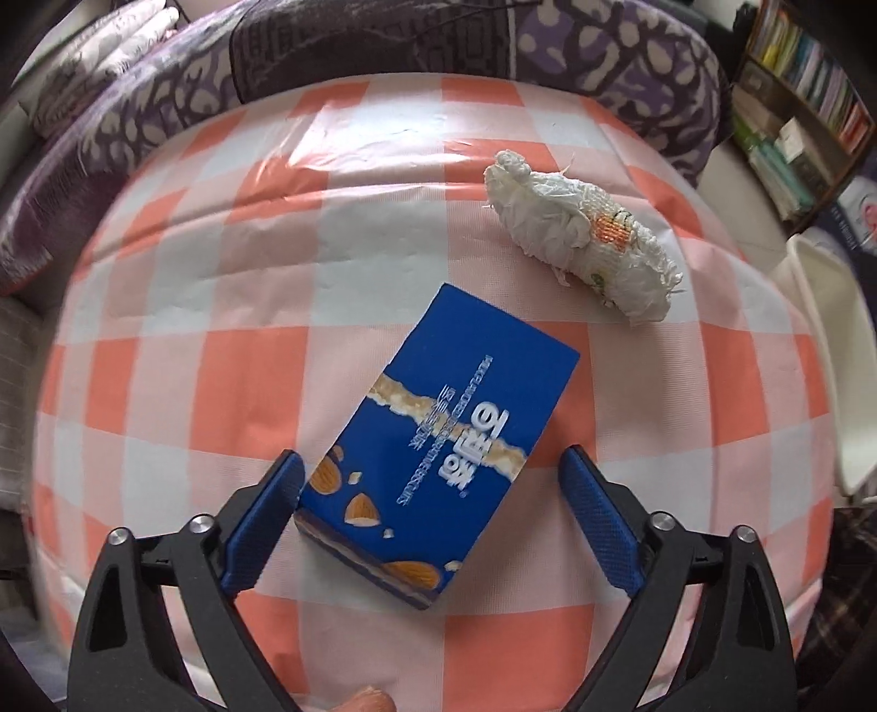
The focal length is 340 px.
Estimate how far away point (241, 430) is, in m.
0.121
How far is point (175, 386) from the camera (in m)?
0.127
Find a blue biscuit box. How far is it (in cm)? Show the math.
Pixel: (445, 429)
Edges: (365, 397), (508, 488)
Size in pixels = √((508 - 365)² + (488 - 397)²) = 169 px
Actual size ≈ 5.2 cm
Depth = focal length × actual size / size in pixels = 340 × 5.2 / 169 = 10.5 cm
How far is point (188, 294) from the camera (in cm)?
13.9
